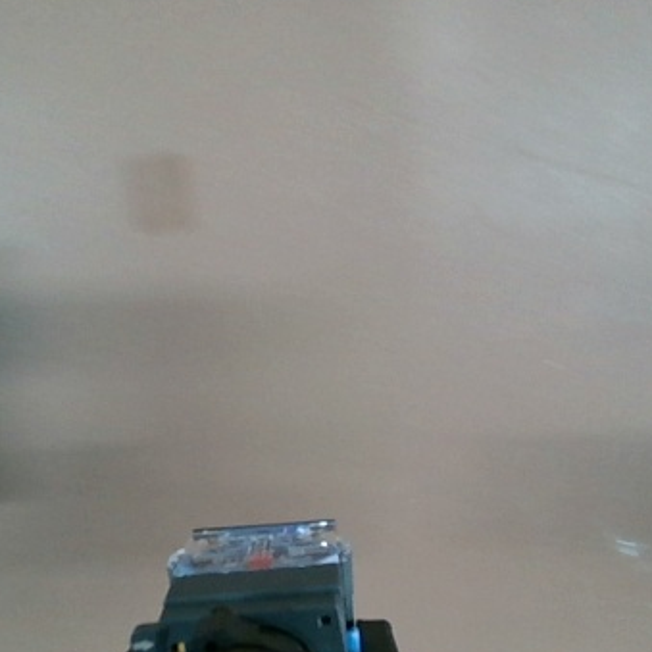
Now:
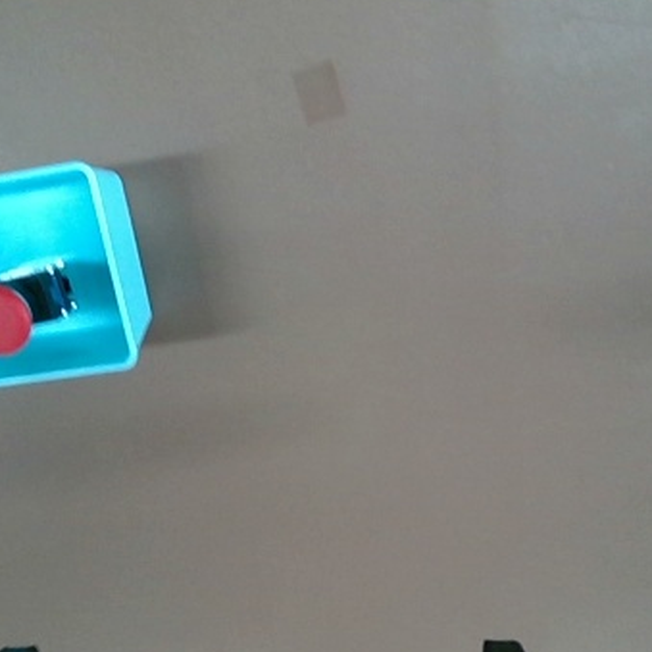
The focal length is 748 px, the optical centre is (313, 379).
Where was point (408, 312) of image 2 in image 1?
[246, 515]
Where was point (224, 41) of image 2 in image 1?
[37, 98]
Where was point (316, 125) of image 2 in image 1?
[150, 236]
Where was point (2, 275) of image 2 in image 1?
out of view
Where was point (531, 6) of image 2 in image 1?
[470, 130]
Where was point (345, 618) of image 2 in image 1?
out of view
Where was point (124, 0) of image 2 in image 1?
out of view
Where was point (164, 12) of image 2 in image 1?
out of view
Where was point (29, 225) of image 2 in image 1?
out of view
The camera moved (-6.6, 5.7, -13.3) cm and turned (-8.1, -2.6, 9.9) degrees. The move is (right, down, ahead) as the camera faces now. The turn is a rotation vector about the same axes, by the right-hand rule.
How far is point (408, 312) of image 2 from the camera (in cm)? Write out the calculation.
Same point in image 1: (246, 515)
Lens distortion: small
With the camera's turn undone = (246, 515) rotated by (8.1, 2.6, -9.9) degrees = (296, 414)
Disparity in x = 296 - 408 = -112 px
Pixels from centre = 296 - 313 = -17 px
Depth = (focal length * move right - pixels from centre * move ahead) / disparity = (748 * (-6.6) - (-17) * (-13.3)) / (-112) = (-4936.8 - 226.1) / (-112) = -5162.9 / (-112) = 46.1 cm
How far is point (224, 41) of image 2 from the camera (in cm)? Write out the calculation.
Same point in image 1: (37, 98)
Lens distortion: small
With the camera's turn undone = (37, 98) rotated by (8.1, 2.6, -9.9) degrees = (4, 29)
Disparity in x = 4 - 224 = -220 px
Pixels from centre = 4 - 313 = -309 px
Depth = (focal length * move right - pixels from centre * move ahead) / disparity = (748 * (-6.6) - (-309) * (-13.3)) / (-220) = (-4936.8 - 4109.7) / (-220) = -9046.5 / (-220) = 41.1 cm
